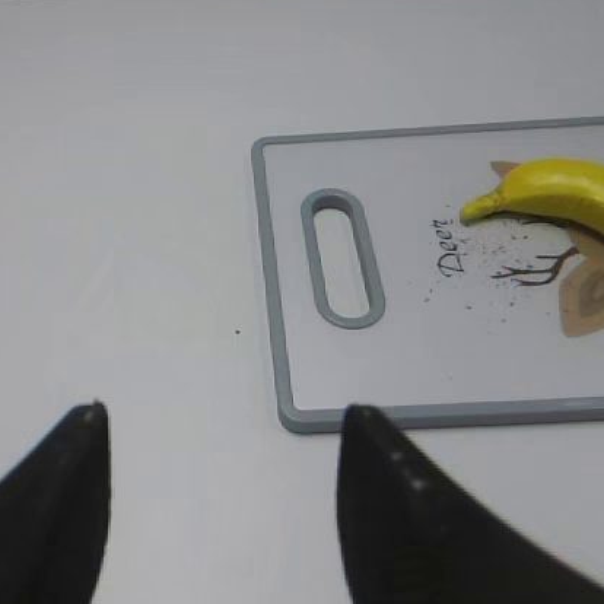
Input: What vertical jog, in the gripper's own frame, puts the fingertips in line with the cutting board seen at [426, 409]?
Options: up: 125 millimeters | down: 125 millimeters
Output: down: 125 millimeters
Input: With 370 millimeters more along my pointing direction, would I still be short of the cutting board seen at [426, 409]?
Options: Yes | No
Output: No
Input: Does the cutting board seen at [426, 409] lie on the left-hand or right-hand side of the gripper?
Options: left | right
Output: right
